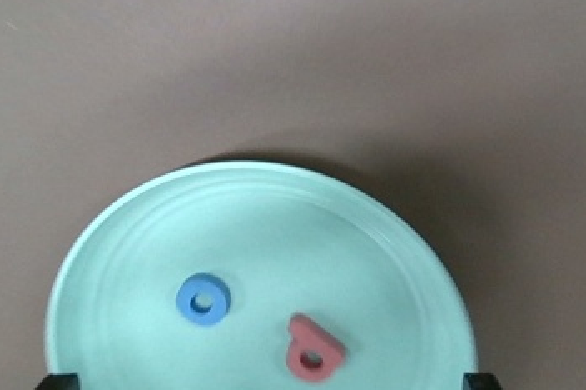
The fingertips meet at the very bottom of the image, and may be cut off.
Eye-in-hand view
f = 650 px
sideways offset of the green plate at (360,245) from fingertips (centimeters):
3.1 to the right
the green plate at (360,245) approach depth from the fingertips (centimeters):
13.0
